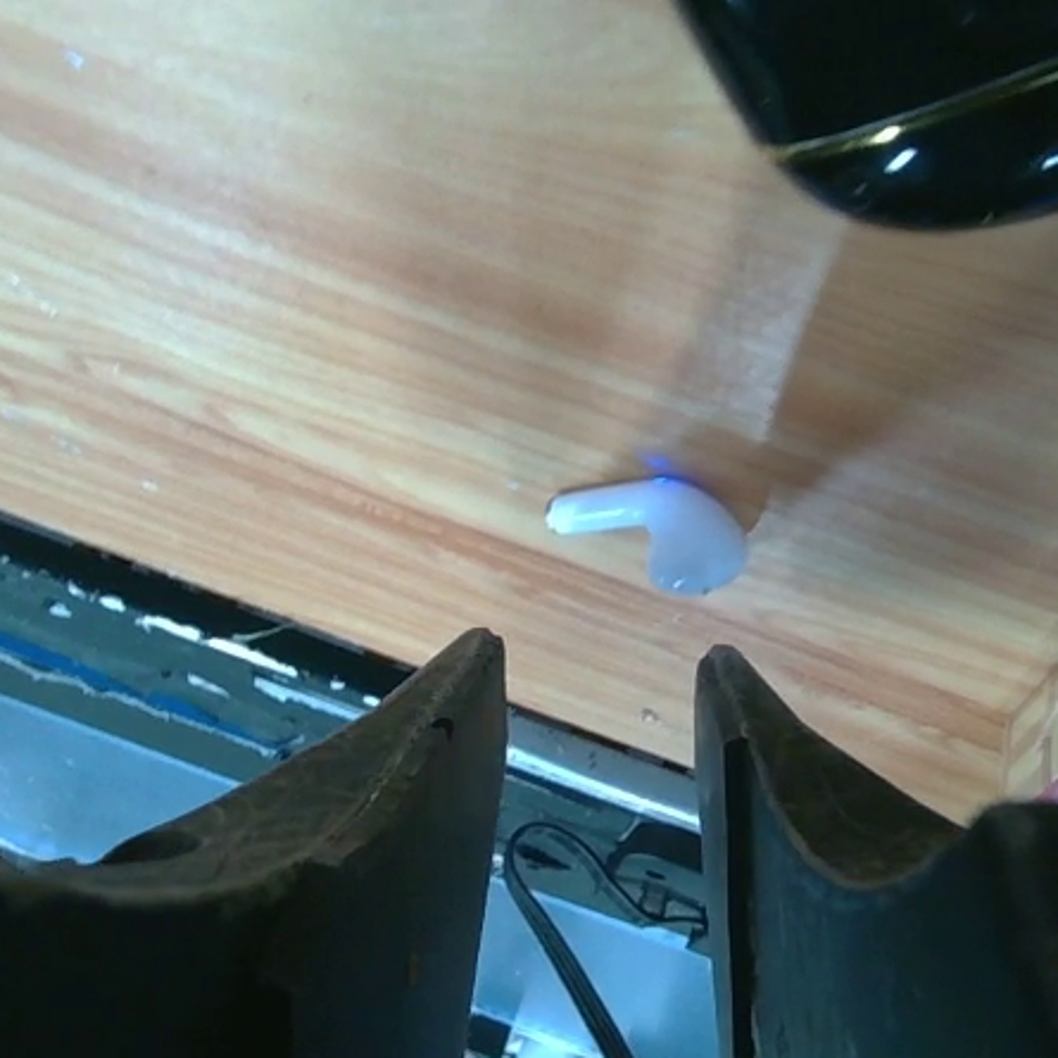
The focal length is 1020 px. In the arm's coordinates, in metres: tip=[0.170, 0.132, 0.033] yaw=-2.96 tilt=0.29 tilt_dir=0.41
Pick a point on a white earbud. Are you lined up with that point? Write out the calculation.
White earbud: pixel (666, 507)
Where the gripper would land: (641, 531)
Offset right in the picture ≈ 0.004 m
Offset up in the picture ≈ 0.013 m
Picture right, in the arm's axes = (cos(yaw), sin(yaw)) = (cos(-2.96), sin(-2.96)) = (-0.984, -0.181)
Picture up, in the arm's axes = (-sin(yaw), cos(yaw)) = (0.181, -0.984)
Move = offset right · picture right + offset up · picture up = 0.004 · (-0.984, -0.181) + 0.013 · (0.181, -0.984) = (-0.002, -0.014) m
Goal = tip + move = (0.170, 0.132) + (-0.002, -0.014) = (0.168, 0.118) m
Distance to move = √((-0.002)² + (-0.014)²) = 0.014 m
Lined up (within 0.02 m)? 0.014 < 0.02, so yes
